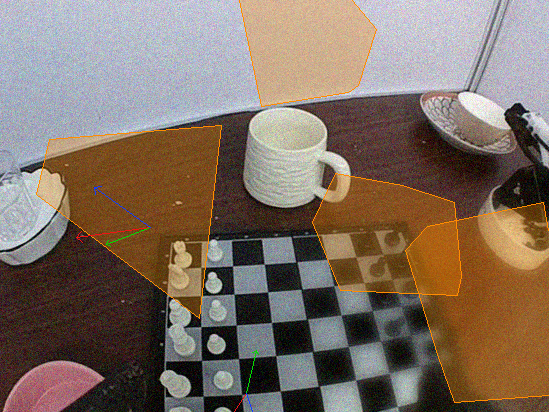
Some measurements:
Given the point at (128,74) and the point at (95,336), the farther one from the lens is the point at (128,74).
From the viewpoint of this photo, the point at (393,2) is 51.8 cm away.
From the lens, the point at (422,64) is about 65.3 cm away.
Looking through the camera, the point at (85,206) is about 38.3 cm away.
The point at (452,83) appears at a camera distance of 72.7 cm.
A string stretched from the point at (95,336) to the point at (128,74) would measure 37.9 cm.
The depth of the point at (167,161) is 44.9 cm.
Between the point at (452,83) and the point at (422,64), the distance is 14.5 cm.
